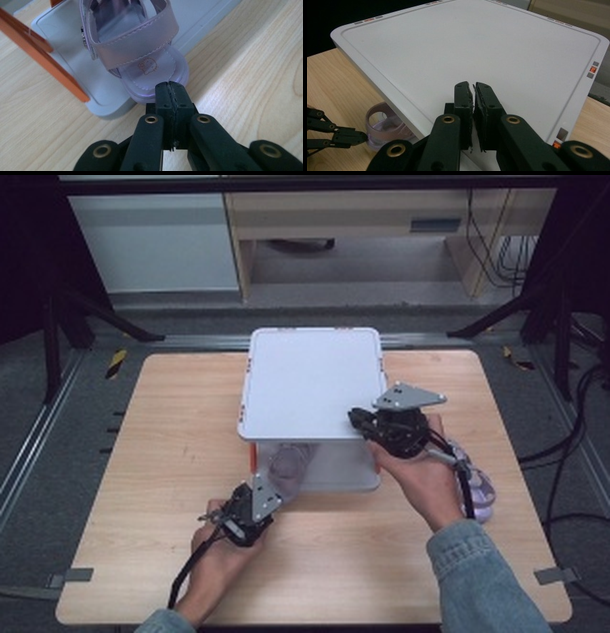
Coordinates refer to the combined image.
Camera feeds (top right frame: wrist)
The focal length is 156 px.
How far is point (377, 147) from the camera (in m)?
0.237
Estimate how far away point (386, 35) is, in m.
0.173
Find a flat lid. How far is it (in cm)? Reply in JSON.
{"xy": [478, 43], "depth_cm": 17.8}
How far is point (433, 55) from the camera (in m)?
0.154
